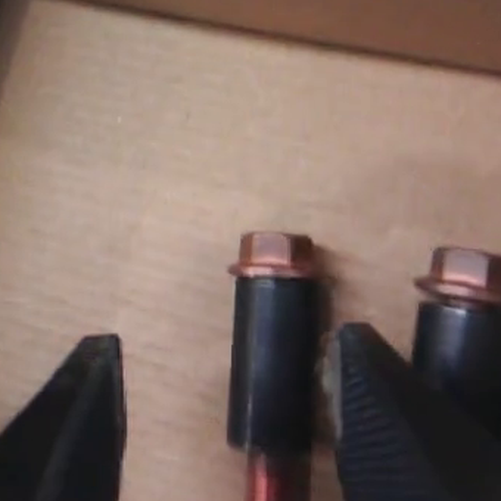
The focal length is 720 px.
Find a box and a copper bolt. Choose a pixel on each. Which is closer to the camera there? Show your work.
Box: pixel (37, 106), depth ≈ 19.3 cm
Copper bolt: pixel (466, 276), depth ≈ 14.2 cm
Compare the depths: 14.2 < 19.3
Closer: copper bolt
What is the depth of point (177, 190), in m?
0.181
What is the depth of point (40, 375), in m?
0.178
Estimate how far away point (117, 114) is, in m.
0.189
